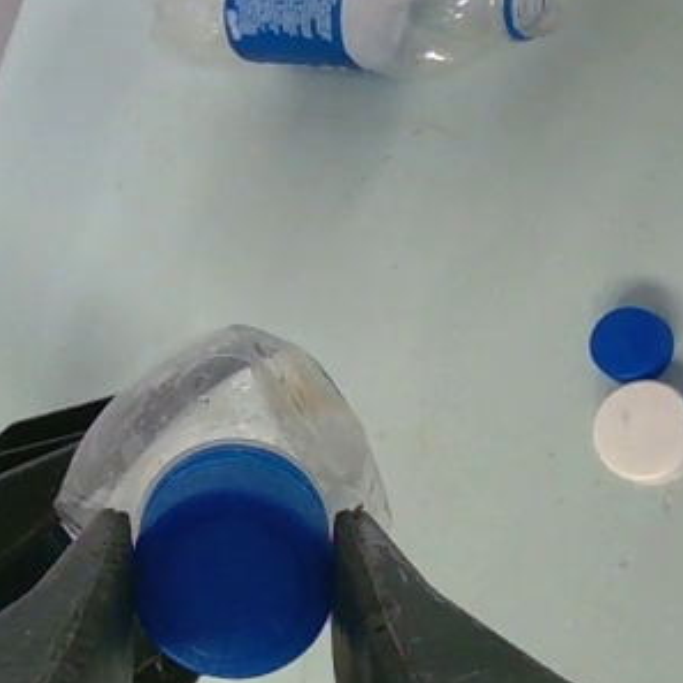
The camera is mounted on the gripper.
Estimate how far from the lens the white cap @ [642, 428] is. Write numbers in words.
Fifteen inches
What's the camera's distance to the round blue plastic cap @ [635, 334]? Write numbers in words.
Fifteen inches
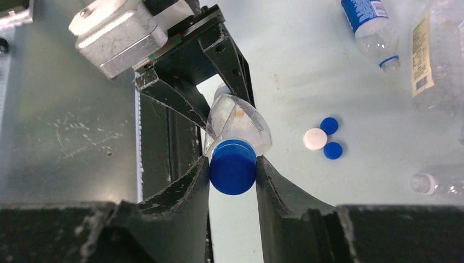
Estimate how far from the lens the white cap @ [314, 139] is. Write numbers in words.
Seventeen inches
What's the camera's distance to the bottle @ [376, 34]? Write numbers in words.
Sixteen inches
